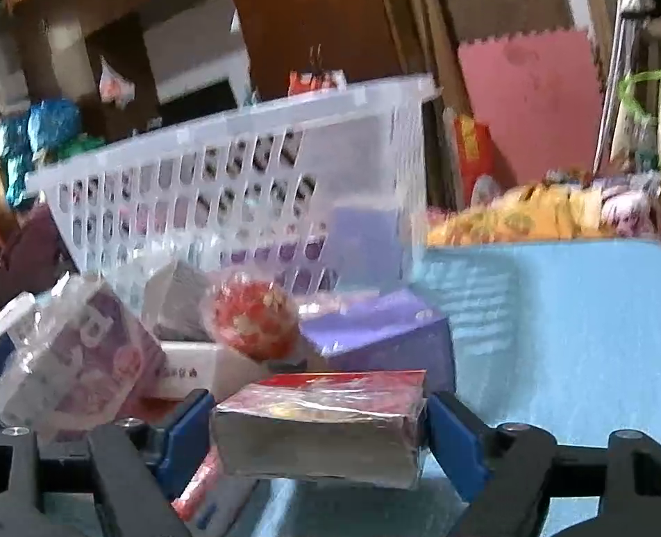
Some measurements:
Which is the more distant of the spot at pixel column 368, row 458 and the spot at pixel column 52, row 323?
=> The spot at pixel column 52, row 323.
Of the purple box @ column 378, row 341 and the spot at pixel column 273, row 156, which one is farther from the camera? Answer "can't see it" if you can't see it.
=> The spot at pixel column 273, row 156.
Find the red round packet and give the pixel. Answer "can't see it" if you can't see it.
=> column 253, row 320
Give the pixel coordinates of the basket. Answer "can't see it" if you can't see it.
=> column 246, row 202
